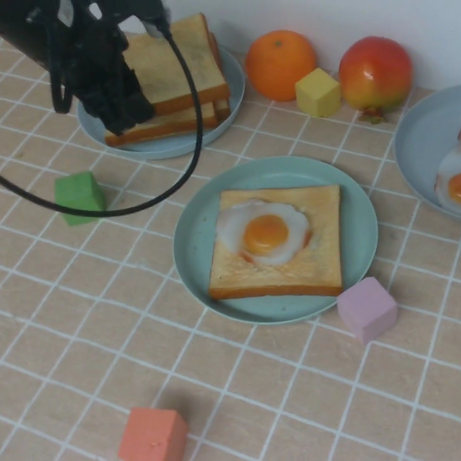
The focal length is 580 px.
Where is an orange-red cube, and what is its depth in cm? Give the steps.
Pixel: (153, 442)
Endpoints: (124, 433), (186, 438)
Span in pixels = sqrt((186 - 124)^2 + (438 - 433)^2) = 62 px
Real span: about 4.5 cm
Distance from the camera = focal length * real span / span in pixels = 580 * 4.5 / 62 = 42.1 cm
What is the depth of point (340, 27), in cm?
63.4
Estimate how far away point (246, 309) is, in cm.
50.6
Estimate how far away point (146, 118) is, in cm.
56.8
